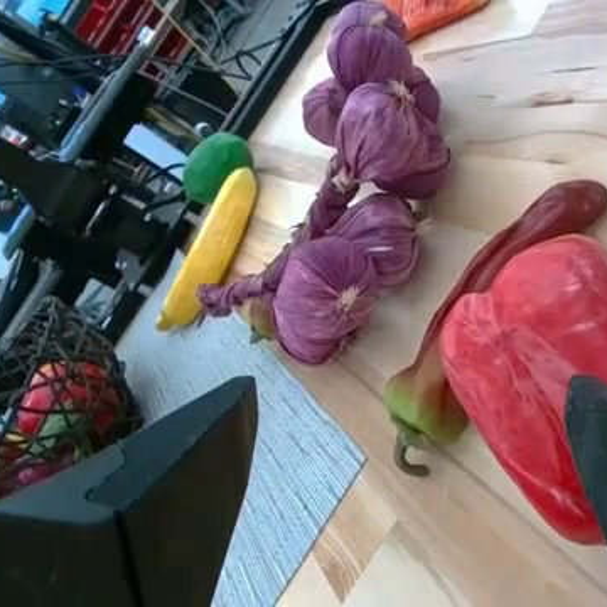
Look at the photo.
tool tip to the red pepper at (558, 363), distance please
Distance is 1.7 inches.
